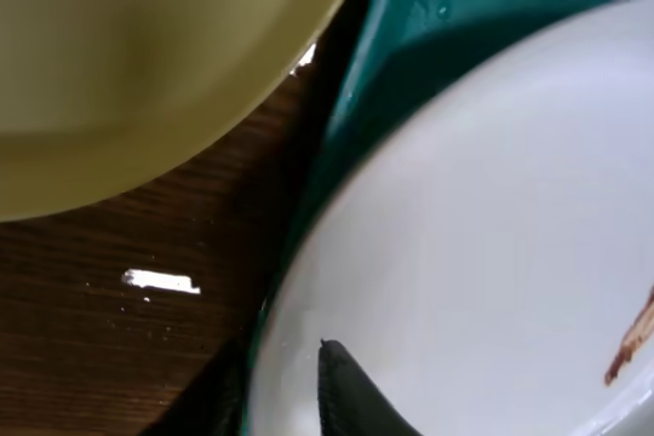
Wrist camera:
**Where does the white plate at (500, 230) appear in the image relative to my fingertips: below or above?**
The white plate at (500, 230) appears above the fingertips in the image.

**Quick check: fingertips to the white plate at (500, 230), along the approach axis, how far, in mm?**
40 millimetres more.

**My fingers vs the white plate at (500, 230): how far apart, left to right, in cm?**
About 7.0 centimetres right.

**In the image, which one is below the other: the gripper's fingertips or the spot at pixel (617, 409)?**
The spot at pixel (617, 409) appears below the gripper's fingertips in the image.

